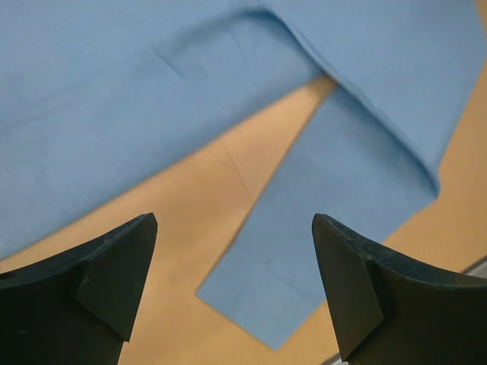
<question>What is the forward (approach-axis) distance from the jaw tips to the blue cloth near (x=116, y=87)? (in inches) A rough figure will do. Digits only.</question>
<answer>4</answer>
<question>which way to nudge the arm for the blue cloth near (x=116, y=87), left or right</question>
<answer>left</answer>
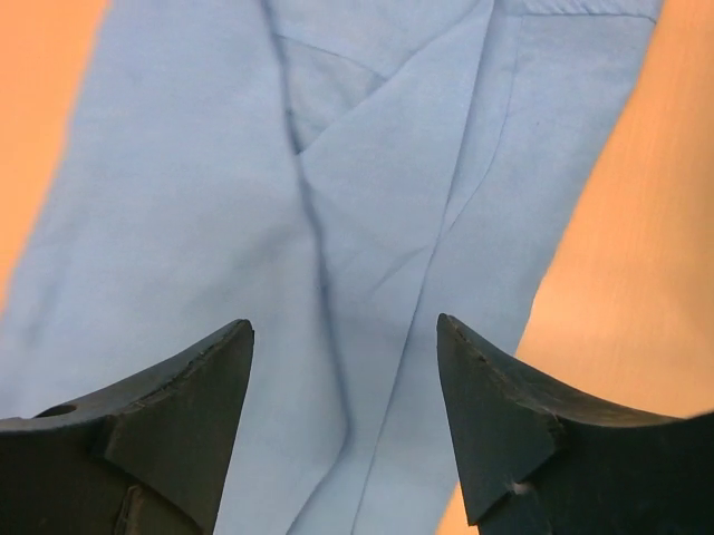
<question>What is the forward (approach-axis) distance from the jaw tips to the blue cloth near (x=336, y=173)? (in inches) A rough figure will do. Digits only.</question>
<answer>4</answer>
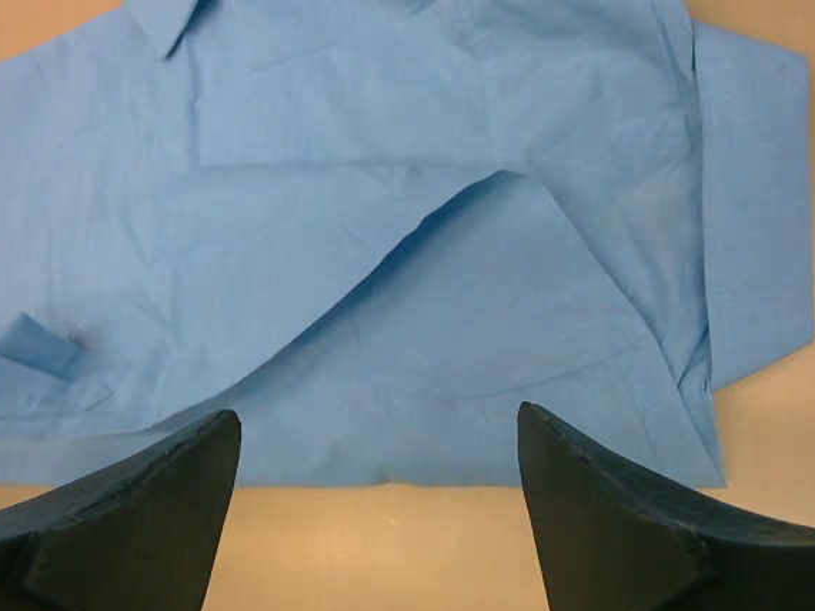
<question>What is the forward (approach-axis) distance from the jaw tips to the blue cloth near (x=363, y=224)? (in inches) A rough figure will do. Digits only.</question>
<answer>7</answer>
